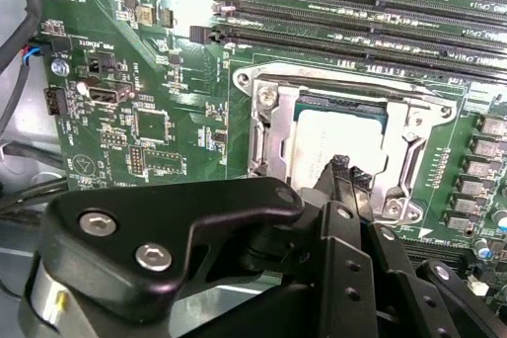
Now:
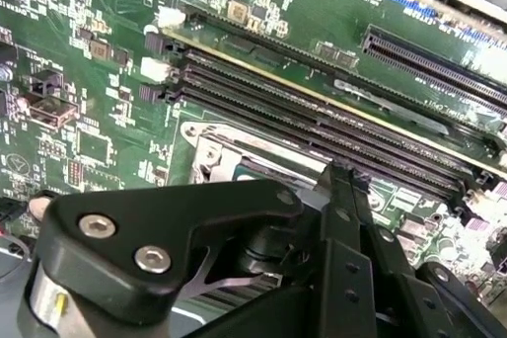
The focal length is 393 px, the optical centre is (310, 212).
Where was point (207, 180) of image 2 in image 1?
[268, 130]
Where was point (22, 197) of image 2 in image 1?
hidden
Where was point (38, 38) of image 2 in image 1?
[88, 20]
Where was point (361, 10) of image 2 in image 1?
out of view
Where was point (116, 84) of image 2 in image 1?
[165, 49]
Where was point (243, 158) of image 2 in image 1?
[300, 93]
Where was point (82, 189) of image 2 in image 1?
[146, 176]
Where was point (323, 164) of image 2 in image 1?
[383, 80]
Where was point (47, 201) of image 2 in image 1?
hidden
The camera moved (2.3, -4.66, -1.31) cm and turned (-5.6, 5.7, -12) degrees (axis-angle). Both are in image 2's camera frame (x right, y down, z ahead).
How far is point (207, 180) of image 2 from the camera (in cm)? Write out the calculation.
In image 1: (268, 130)
Lens distortion: small
Without the rotation = (268, 130) rotated by (5.6, -5.7, 12) degrees = (249, 76)
Disparity in y = 76 - 180 = -104 px
Pixels from centre = 76 - 212 = -136 px
Depth = (focal length * move down - pixels from centre * move ahead) / disparity = (393 * (-4.66) - (-136) * (-1.31)) / (-104) = (-1831.38 - 178.16) / (-104) = -2009.54 / (-104) = 19.3 cm
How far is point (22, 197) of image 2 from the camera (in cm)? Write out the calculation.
In image 1: hidden, so can't triangulate
Depth by eye: about 21.8 cm
